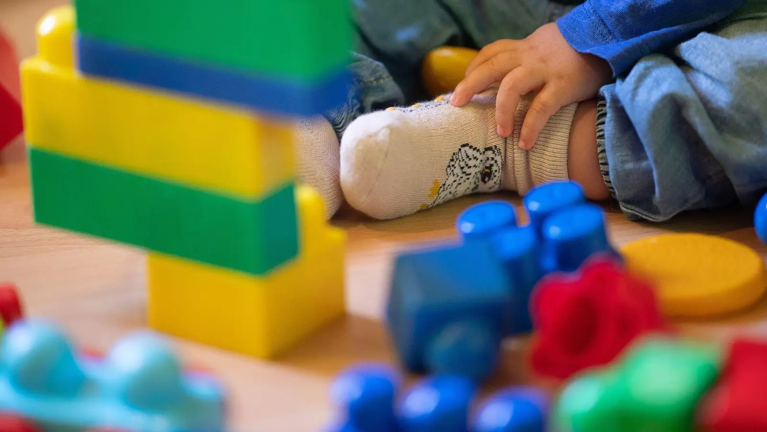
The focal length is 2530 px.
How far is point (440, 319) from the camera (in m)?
0.95
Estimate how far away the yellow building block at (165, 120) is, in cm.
96.5
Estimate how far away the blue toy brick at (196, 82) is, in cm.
94.1
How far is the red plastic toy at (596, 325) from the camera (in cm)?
93.8
